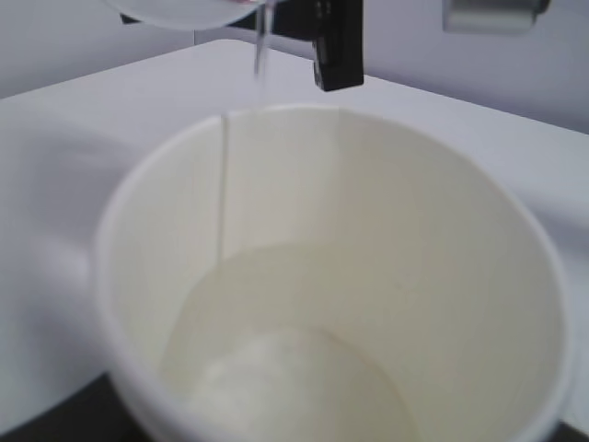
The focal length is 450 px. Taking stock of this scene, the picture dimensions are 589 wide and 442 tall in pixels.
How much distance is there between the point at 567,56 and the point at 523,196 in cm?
23.9

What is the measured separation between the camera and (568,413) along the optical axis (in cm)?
19.8

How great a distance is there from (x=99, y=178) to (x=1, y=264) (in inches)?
3.70

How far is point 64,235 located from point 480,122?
44.6 cm

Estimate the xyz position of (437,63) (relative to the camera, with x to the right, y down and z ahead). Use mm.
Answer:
(182, -182, 580)

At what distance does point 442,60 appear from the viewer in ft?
1.889

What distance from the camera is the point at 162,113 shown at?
411mm

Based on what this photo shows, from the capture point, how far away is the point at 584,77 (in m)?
0.511

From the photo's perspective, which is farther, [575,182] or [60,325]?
[575,182]

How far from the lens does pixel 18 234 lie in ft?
0.823

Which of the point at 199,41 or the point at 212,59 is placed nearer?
the point at 212,59

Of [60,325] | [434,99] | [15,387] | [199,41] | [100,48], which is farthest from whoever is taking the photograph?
[199,41]

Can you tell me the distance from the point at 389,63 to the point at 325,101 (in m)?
0.148

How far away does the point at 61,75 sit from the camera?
0.452 metres

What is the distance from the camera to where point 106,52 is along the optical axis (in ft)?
1.607

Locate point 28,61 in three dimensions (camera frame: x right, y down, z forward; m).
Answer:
(-0.242, -0.132, 0.417)

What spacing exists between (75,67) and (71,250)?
0.952 feet

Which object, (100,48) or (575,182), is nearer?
(575,182)

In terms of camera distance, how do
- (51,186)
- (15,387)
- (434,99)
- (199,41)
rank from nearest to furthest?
(15,387) < (51,186) < (434,99) < (199,41)

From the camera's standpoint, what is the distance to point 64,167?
316mm

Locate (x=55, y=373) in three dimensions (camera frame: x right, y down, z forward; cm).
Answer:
(-9.6, 6.7, 18.3)

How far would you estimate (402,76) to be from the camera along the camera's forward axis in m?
0.609

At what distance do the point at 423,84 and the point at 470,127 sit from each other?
125 mm
